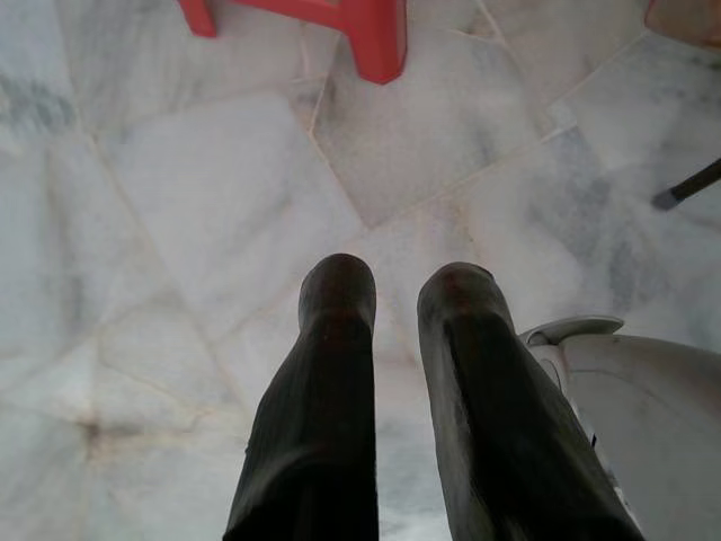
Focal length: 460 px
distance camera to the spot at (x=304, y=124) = 689 millimetres.
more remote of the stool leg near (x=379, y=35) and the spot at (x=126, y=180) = The spot at (x=126, y=180).
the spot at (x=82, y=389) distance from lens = 702 millimetres.
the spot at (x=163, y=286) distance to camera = 697 millimetres.
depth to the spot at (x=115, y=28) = 723 millimetres.
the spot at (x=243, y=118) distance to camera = 698 millimetres.
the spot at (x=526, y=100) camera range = 667 millimetres.
